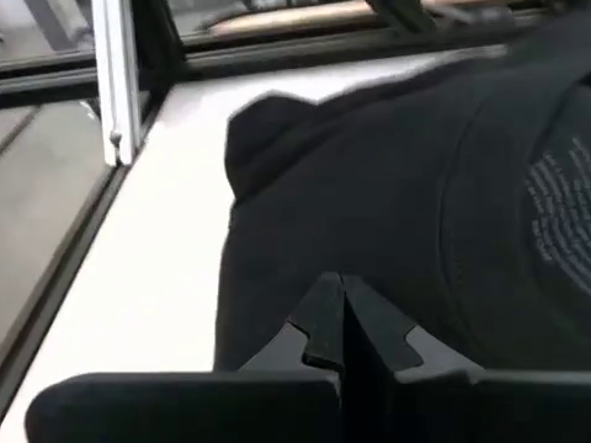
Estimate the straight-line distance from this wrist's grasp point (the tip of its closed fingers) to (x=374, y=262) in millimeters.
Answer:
25

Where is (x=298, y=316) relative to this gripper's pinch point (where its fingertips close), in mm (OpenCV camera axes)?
(-11, -1, -32)

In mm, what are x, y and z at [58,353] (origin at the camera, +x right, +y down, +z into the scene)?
(-112, 63, 188)

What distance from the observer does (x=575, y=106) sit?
14.4 centimetres

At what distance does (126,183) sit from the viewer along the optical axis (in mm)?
276

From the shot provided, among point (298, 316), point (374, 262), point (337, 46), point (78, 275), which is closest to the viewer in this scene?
point (298, 316)

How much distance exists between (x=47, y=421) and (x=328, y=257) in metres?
0.105

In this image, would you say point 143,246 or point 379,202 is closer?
point 379,202

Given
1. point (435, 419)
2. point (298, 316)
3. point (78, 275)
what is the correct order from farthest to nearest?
point (78, 275)
point (298, 316)
point (435, 419)

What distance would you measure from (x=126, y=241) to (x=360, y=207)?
6.19 inches

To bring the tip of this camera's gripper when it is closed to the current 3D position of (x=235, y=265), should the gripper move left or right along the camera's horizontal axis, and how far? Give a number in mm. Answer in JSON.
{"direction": "left", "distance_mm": 34}

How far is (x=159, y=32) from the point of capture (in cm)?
33.1

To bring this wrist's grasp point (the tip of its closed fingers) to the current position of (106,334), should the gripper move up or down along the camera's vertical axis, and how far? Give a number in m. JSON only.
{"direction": "down", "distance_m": 0.036}

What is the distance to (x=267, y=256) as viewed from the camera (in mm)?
144

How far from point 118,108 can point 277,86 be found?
0.131 m

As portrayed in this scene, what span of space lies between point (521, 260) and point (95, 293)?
200 millimetres

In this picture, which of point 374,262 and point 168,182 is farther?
point 168,182

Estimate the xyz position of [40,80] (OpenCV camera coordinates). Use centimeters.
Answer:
(-25.0, -13.8, 38.9)

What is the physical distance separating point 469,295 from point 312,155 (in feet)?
0.264

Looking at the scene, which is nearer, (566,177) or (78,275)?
(566,177)

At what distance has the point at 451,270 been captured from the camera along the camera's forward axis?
0.120 meters

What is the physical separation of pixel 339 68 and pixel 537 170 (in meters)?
0.253

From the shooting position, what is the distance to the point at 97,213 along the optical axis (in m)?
0.257

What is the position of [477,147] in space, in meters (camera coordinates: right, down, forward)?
(0.063, -0.026, 0.138)

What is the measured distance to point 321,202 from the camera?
147 mm

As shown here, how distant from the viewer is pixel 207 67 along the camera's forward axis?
0.362 meters

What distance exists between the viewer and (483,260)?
121mm
